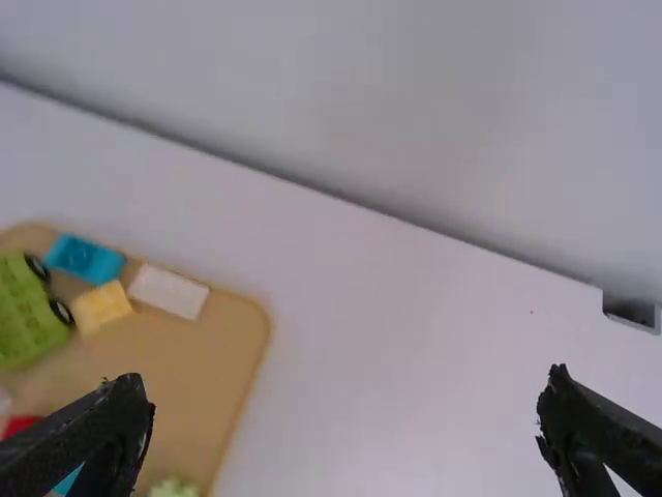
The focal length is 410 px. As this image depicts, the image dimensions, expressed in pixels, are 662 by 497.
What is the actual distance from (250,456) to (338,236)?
218mm

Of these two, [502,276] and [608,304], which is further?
[608,304]

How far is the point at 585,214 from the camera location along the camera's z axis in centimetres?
37.7

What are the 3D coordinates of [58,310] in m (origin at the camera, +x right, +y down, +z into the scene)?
(-0.235, 0.048, 0.334)

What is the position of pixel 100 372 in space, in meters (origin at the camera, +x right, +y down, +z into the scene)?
(-0.203, 0.102, 0.339)

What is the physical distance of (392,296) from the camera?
40.4 cm

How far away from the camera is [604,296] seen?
0.474 meters

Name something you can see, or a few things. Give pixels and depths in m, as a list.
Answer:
- yellow block (101, 307): 0.340 m
- white block (168, 291): 0.361 m

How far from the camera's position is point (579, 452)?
8.2cm

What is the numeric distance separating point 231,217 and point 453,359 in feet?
0.858

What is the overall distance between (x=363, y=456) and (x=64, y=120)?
0.454m

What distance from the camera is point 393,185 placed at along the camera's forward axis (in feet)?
1.382

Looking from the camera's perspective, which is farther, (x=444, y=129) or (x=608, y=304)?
(x=608, y=304)

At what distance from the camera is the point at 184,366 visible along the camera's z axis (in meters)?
0.350

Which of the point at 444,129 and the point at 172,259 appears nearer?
the point at 444,129

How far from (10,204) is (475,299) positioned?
0.467 m

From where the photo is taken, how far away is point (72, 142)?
0.419 metres

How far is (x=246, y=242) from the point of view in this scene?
0.404 metres
